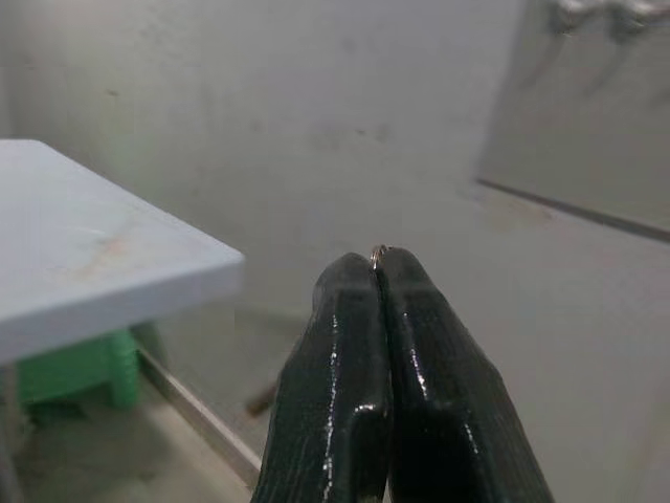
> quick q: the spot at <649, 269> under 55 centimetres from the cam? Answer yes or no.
Yes.
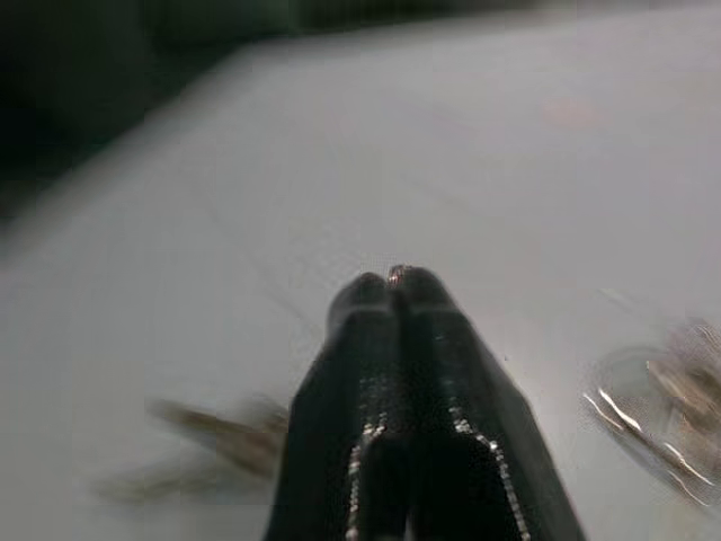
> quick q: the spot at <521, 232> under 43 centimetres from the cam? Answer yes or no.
Yes.
